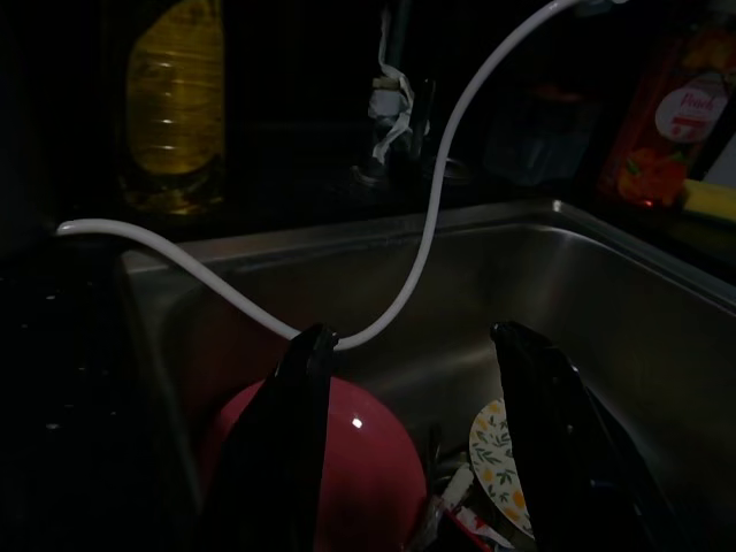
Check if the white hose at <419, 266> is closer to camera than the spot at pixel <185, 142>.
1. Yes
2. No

2. No

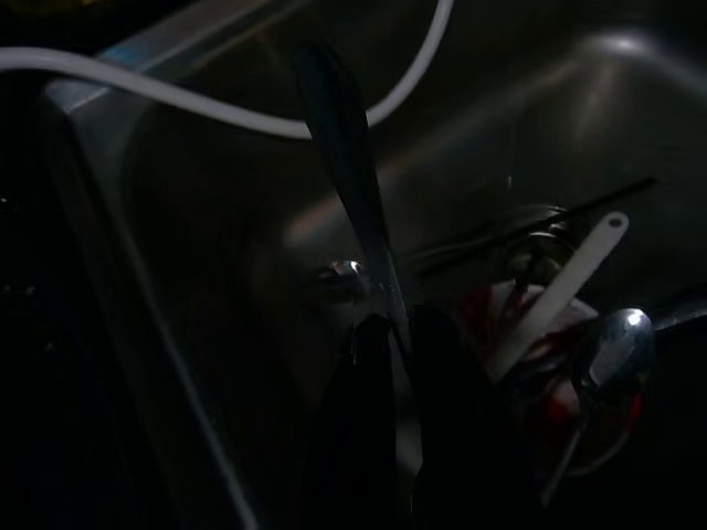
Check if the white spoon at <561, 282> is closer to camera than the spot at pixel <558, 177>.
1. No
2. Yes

2. Yes

